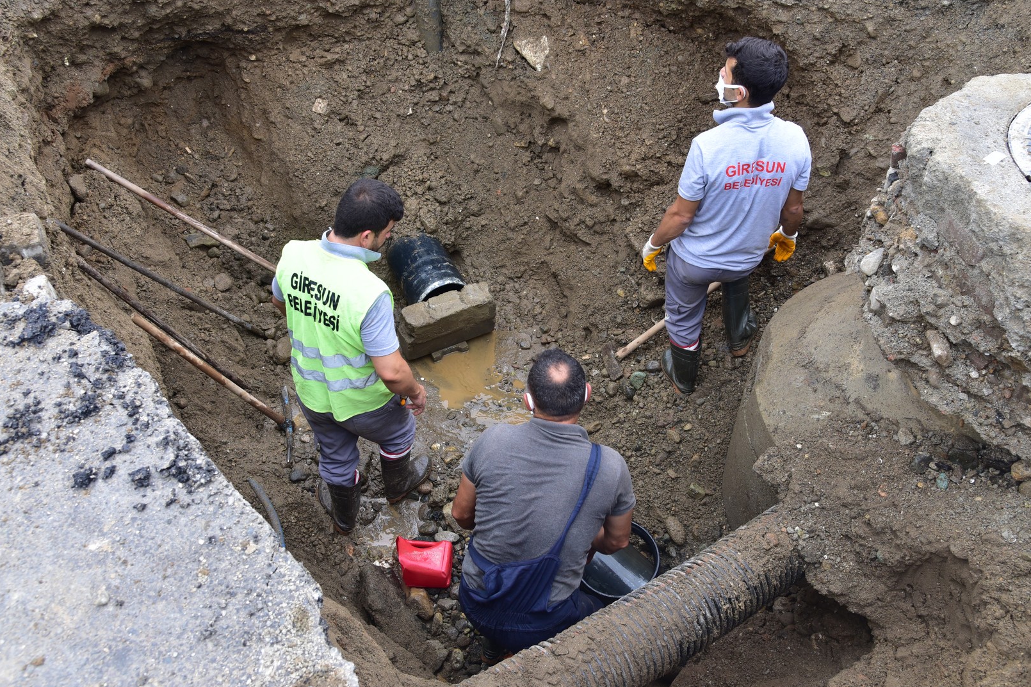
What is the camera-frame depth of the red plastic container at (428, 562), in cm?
358.6
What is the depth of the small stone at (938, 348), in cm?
249.2
